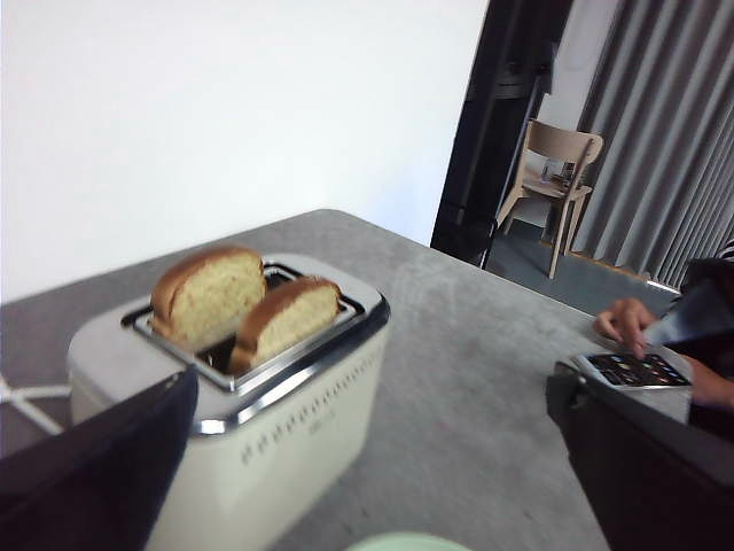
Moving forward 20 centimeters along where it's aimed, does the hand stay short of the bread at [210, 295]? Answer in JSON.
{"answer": true}
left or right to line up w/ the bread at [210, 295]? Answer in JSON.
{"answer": "left"}
